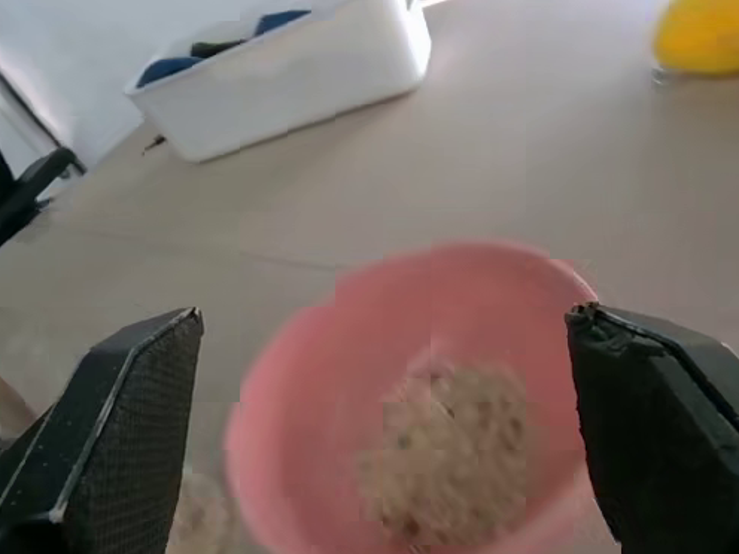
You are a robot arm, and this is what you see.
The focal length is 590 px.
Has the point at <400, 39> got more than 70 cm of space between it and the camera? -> nope
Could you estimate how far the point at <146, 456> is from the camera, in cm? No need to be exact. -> 7
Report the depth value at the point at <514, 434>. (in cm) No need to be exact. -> 19
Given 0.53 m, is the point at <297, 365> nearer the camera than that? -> yep
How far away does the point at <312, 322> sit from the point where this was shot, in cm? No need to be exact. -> 23
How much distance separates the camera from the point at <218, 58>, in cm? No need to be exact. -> 47
